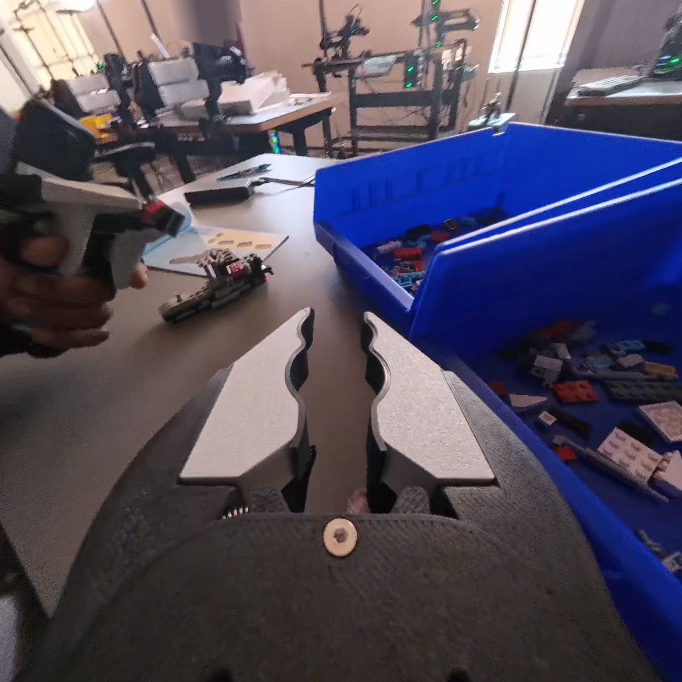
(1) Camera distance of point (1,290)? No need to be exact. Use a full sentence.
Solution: From the lens, point (1,290) is about 8 inches away.
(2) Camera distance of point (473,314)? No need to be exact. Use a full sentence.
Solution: From the lens, point (473,314) is about 8 inches away.
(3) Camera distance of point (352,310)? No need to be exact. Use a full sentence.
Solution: From the lens, point (352,310) is about 12 inches away.
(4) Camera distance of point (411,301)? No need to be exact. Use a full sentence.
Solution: From the lens, point (411,301) is about 9 inches away.
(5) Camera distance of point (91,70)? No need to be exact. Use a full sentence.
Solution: From the lens, point (91,70) is about 170 inches away.
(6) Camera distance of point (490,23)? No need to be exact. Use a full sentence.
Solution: From the lens, point (490,23) is about 103 inches away.
